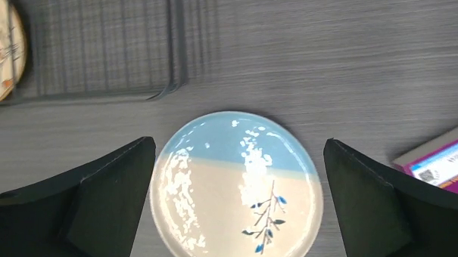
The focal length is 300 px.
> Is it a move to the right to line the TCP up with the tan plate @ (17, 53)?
Nope.
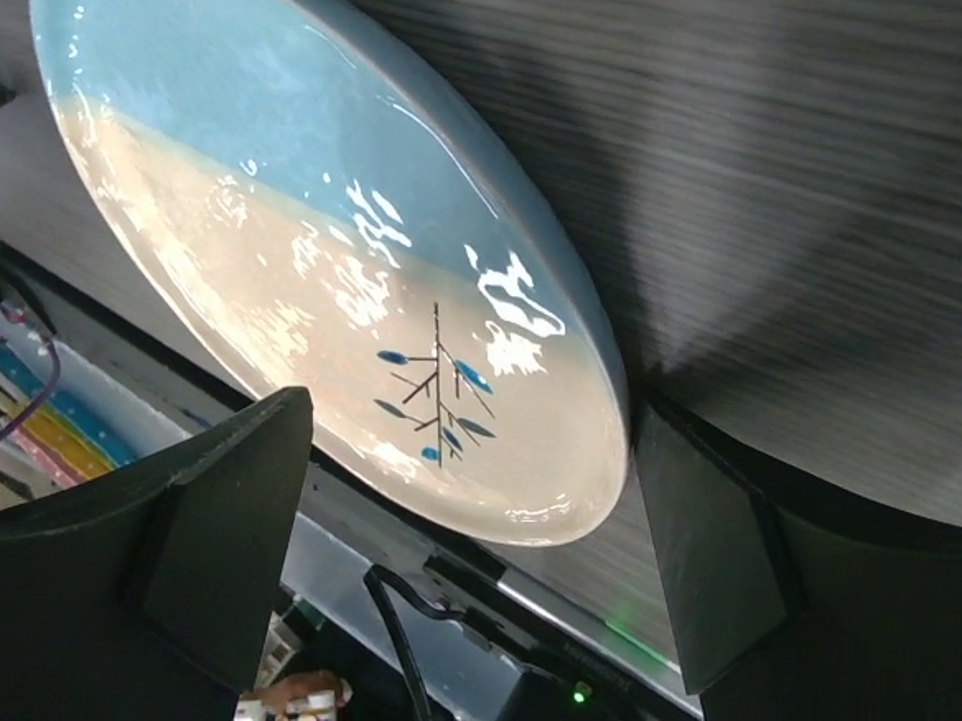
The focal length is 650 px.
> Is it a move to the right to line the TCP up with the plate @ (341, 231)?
Nope.
